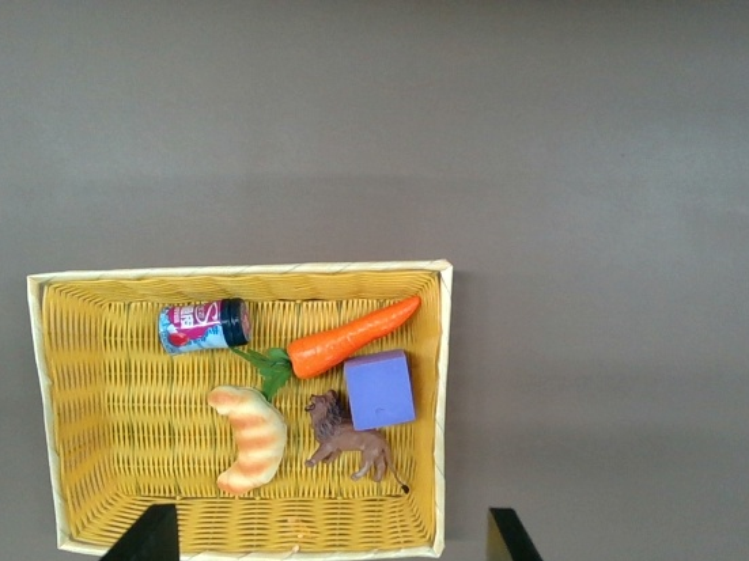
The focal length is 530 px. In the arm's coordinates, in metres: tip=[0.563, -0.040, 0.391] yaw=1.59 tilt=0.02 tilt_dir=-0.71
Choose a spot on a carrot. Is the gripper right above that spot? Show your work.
Carrot: pixel (313, 353)
Where the gripper would land: (363, 343)
Gap right in the image: about -0.048 m
Gap up in the image: about -0.008 m
Image right, in the arm's axes = (cos(yaw), sin(yaw)) = (cos(1.59), sin(1.59)) = (-0.019, 1.000)
Image up, in the arm's axes = (-sin(yaw), cos(yaw)) = (-1.000, -0.019)
Move = gap right * image right + gap up * image up = -0.048 * (-0.019, 1.000) + (-0.008) * (-1.000, -0.019) = (0.009, -0.048) m
Target = tip + move = (0.563, -0.040) + (0.009, -0.048) = (0.572, -0.088) m
Length of the move = sqrt(0.009^2 + (-0.048)^2) = 0.049 m
Lined up (within 0.02 m)? 0.049 >= 0.02, so no
